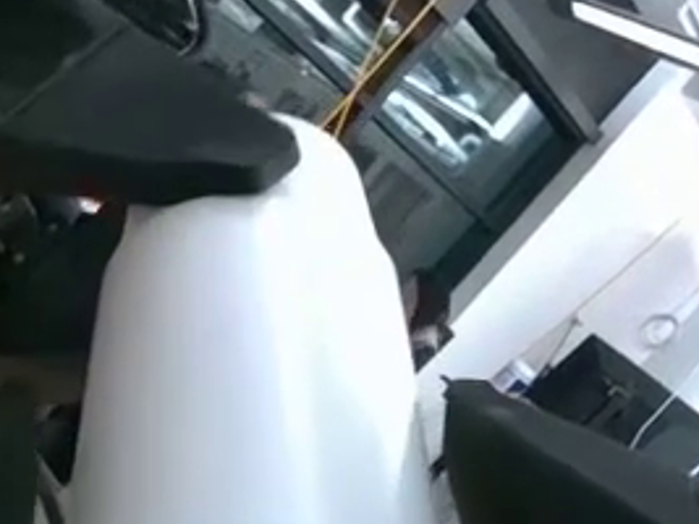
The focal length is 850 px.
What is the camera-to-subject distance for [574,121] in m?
5.191

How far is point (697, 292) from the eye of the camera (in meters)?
5.471

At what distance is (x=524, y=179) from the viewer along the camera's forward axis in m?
5.433

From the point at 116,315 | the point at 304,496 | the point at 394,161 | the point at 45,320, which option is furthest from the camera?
the point at 394,161

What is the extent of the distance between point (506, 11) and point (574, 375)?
2.037m

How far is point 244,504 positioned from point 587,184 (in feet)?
17.961

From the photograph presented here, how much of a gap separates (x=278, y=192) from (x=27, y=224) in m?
0.083

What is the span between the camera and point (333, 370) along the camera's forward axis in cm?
8.8

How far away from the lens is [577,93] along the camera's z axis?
5090 millimetres

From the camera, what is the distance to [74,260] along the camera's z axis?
15.6cm

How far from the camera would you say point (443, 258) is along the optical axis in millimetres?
5543

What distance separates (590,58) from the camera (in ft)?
16.464

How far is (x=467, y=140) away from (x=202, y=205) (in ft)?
16.923

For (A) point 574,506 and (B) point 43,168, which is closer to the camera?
(A) point 574,506

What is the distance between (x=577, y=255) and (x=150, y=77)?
17.863ft

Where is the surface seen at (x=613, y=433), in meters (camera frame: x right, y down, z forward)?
(0.891, 0.597, 3.179)

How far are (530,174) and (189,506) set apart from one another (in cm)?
548.3

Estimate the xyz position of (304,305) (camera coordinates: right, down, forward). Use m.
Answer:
(-0.005, 0.005, 0.094)

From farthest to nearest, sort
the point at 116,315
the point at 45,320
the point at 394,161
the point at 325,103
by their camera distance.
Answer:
the point at 394,161 → the point at 325,103 → the point at 45,320 → the point at 116,315

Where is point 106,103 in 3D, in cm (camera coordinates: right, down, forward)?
(-3.2, -2.1, 11.0)

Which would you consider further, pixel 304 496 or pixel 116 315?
pixel 116 315

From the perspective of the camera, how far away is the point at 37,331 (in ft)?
0.501

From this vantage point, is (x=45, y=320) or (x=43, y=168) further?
(x=45, y=320)
